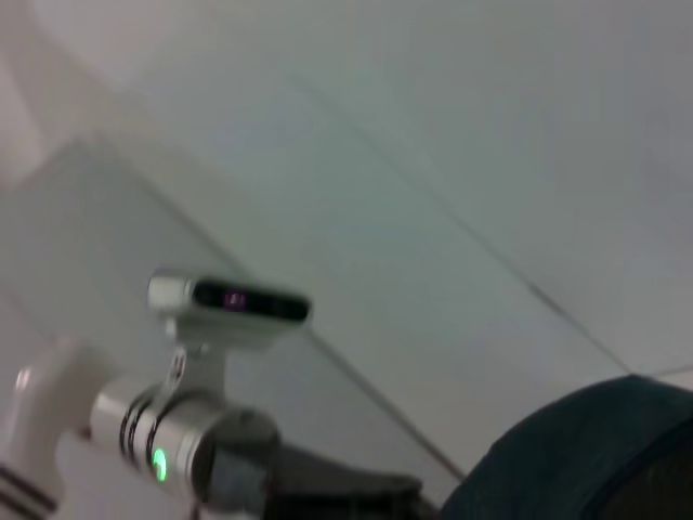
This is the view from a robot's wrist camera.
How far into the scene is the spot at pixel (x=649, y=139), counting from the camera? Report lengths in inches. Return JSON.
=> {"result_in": 17.8}
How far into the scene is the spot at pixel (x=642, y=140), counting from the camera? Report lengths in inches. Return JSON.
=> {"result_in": 18.0}
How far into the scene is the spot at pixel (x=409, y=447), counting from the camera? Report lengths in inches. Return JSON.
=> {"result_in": 55.4}
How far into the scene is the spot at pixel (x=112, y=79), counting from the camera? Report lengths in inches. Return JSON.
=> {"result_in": 39.9}
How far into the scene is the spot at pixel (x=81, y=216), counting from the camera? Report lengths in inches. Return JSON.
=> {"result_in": 52.7}
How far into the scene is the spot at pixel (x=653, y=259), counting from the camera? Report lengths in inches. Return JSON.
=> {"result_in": 21.0}
